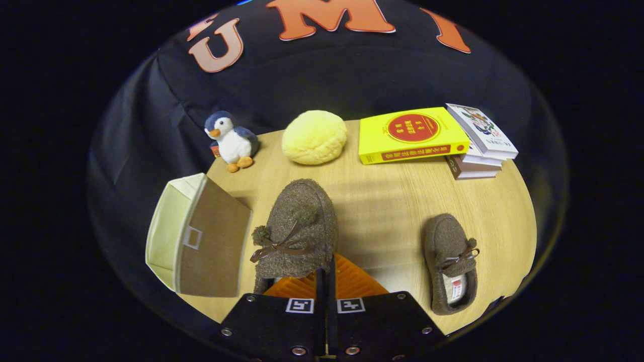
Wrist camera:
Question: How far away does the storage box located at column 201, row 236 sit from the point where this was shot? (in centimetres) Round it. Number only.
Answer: 21

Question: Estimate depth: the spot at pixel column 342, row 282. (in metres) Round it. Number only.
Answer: 0.09

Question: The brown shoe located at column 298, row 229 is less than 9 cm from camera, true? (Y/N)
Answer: N

